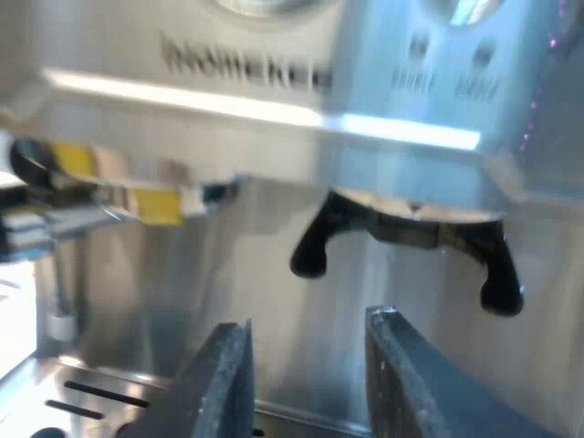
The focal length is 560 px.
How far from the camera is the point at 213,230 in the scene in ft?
0.892

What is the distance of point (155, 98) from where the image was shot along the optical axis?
0.132m

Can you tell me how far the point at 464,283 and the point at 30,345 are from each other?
25.3 cm

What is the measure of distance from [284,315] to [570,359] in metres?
0.133

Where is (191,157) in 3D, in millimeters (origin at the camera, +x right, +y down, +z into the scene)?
(-27, -18, 140)

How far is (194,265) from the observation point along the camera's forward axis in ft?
0.921

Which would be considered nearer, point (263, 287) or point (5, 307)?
point (263, 287)

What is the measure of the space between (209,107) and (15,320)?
291mm

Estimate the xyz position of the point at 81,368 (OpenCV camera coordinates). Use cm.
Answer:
(-12.3, 7.8, 31.7)

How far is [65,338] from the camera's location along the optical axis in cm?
31.1

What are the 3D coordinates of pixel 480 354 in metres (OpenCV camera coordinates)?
(0.084, 0.059, 0.262)

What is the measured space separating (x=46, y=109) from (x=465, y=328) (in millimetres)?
199

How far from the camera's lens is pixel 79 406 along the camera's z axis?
11.50 inches

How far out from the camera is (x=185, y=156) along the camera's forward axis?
0.140 meters

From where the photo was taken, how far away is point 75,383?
30.6cm

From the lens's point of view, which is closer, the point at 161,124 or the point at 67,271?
the point at 161,124

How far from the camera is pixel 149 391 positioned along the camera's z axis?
304 millimetres

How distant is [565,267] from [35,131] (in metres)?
0.210

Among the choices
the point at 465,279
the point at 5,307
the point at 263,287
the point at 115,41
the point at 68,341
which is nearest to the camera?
the point at 115,41

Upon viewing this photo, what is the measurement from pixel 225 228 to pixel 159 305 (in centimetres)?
6.1

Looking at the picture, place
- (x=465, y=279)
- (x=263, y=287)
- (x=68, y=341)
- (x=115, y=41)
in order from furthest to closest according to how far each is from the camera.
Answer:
(x=68, y=341)
(x=263, y=287)
(x=465, y=279)
(x=115, y=41)

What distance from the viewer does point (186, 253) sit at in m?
0.280
